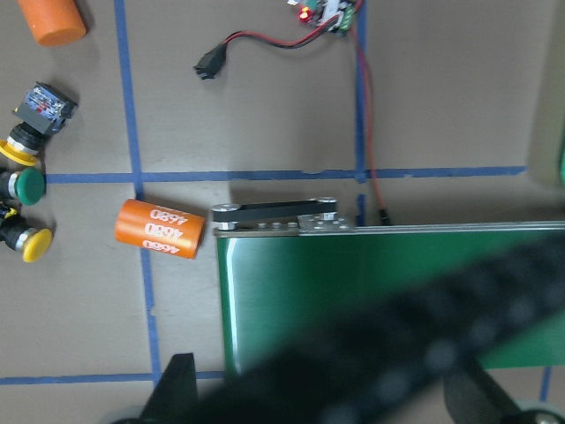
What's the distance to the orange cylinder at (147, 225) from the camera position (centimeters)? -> roughly 40.6 centimeters
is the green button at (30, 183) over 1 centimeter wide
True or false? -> true
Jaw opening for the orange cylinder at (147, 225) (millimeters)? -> roughly 44 millimeters
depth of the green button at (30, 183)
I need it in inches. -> roughly 16.3 inches
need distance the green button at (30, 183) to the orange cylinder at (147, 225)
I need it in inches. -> roughly 5.1 inches
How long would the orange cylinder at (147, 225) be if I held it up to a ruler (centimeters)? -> roughly 8.3 centimeters
